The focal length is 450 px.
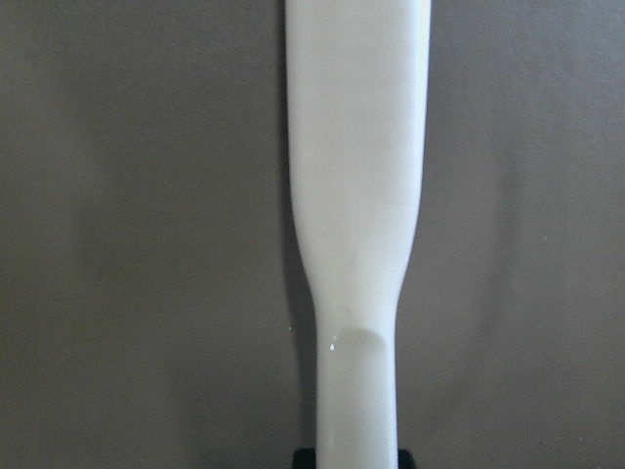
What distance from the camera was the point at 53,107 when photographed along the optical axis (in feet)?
0.57

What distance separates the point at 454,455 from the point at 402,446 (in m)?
0.03

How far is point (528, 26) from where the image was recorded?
0.616ft

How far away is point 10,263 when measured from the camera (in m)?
0.19

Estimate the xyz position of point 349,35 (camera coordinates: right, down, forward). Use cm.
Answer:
(1.3, -7.1, 16.4)

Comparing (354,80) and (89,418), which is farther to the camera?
(89,418)

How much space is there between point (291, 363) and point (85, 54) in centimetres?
15.6

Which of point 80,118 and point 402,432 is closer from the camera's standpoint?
point 80,118

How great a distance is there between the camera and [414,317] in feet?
0.70

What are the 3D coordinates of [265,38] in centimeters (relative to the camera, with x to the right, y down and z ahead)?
(-1.9, -7.6, 17.7)

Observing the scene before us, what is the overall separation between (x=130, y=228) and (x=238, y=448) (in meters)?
0.12

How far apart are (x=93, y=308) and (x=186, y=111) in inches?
3.67

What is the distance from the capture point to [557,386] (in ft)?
0.77

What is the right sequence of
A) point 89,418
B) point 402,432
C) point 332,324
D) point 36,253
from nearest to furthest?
point 332,324 < point 36,253 < point 89,418 < point 402,432

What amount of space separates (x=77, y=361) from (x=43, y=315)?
25mm

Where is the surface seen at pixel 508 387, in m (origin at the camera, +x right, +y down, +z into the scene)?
(0.100, 0.079, 0.232)

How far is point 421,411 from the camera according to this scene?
229mm

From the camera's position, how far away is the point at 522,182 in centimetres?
20.5

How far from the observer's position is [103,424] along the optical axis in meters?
0.21

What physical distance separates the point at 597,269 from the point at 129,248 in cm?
21.9

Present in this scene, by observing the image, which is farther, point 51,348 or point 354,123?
point 51,348

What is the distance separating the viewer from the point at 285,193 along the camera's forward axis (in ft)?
0.63

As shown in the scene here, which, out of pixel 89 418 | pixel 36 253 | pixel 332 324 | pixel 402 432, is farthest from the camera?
pixel 402 432
